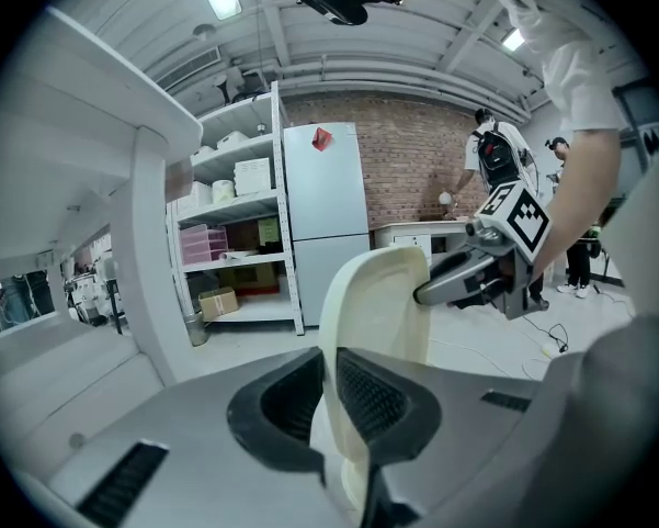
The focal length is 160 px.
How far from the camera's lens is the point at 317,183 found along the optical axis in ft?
3.481

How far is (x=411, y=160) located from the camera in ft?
5.338

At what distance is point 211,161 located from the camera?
1.028 meters

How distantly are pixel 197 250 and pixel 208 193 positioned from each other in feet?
1.553

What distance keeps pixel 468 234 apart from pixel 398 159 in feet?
6.313

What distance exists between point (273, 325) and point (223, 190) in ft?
3.852

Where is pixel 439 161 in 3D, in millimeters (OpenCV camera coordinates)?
(1338, -1242, 1624)

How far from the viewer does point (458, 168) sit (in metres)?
1.630

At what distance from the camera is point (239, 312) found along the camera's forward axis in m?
1.207

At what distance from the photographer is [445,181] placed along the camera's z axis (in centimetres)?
165.8

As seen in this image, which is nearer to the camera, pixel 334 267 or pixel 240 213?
pixel 334 267

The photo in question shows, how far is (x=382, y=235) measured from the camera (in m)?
1.424

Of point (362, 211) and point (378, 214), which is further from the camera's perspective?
point (378, 214)

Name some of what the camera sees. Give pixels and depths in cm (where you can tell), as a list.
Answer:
- lid [379, 293]
- white fridge [326, 223]: 110.2 cm

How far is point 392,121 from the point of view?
155.2 cm

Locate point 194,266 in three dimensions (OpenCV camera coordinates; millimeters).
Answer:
(-1054, 16, 1081)

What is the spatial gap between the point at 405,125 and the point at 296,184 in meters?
1.679

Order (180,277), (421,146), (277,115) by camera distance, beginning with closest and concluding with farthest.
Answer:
(277,115)
(180,277)
(421,146)
